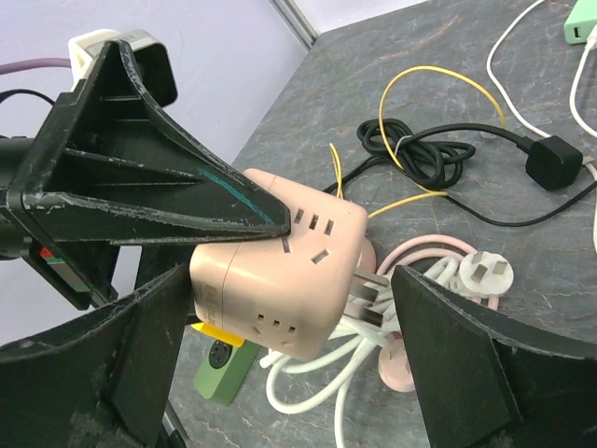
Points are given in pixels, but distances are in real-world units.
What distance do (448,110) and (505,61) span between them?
7.9 centimetres

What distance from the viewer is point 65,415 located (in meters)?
0.068

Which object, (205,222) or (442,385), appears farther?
(205,222)

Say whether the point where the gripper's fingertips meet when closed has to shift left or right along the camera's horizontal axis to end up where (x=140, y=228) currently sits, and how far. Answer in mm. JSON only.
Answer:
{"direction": "left", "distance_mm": 50}

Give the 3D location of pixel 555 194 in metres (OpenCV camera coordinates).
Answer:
(0.211, -0.025, 0.295)

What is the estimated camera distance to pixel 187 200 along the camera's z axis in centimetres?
13.1

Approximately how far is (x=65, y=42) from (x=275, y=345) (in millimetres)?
664

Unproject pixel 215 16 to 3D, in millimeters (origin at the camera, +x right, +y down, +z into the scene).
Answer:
(-161, -409, 711)

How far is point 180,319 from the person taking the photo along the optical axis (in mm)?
135

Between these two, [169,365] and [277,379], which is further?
[277,379]

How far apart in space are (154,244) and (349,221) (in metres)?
0.073

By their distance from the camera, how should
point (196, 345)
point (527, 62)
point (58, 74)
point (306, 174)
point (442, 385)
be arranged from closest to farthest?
point (442, 385), point (527, 62), point (196, 345), point (306, 174), point (58, 74)

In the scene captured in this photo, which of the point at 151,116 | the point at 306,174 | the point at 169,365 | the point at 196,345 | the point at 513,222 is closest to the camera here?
the point at 169,365

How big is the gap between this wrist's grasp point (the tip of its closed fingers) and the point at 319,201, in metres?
0.032

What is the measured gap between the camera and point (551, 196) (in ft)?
0.971

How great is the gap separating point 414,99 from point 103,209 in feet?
1.458

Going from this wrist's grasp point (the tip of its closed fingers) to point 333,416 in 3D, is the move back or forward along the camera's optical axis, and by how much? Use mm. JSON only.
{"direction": "forward", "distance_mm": 167}

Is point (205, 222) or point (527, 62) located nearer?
point (205, 222)

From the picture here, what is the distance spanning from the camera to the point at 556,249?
0.273 m

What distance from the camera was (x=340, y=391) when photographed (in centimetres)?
28.8

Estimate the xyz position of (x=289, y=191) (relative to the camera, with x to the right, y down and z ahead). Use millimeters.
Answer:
(-3, -14, 151)

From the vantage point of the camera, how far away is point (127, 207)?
0.116 metres

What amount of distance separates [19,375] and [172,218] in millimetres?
69

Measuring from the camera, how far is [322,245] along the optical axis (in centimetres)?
13.6

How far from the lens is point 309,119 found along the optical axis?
2.020 feet

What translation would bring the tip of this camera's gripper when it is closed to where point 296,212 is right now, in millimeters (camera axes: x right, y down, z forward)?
(2, -26, -4)

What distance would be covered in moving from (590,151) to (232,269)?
321mm
